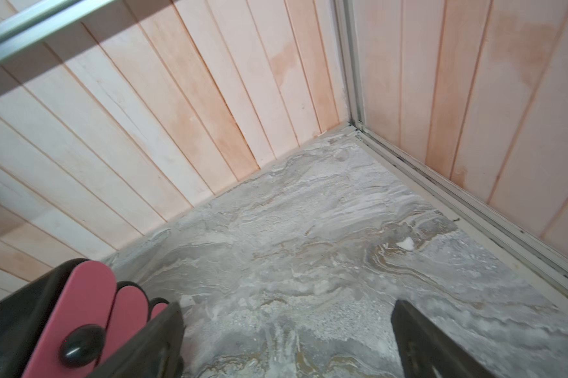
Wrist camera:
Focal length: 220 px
The lateral offset of the smaller knob @ (x=81, y=346) from the gripper fingertips is 18 cm to the left.
The smaller knob @ (x=81, y=346) lies ahead of the gripper tips, along the gripper axis, by 5 cm.
Aiming the end effector at the smaller knob @ (x=81, y=346) requires, in the camera image, a move down.
